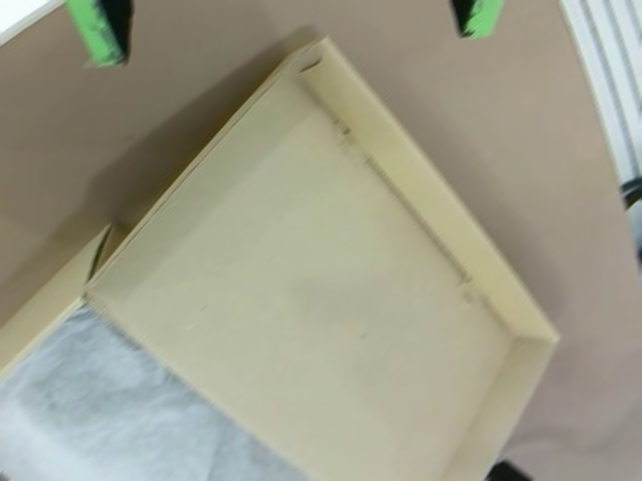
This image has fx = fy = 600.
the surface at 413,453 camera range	46.2 centimeters
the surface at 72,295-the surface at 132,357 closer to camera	the surface at 72,295
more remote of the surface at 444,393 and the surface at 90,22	the surface at 444,393
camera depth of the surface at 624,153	64.8 centimeters
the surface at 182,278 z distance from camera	35.4 centimeters
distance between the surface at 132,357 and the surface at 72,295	8.1 centimeters
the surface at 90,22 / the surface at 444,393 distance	43.7 centimeters
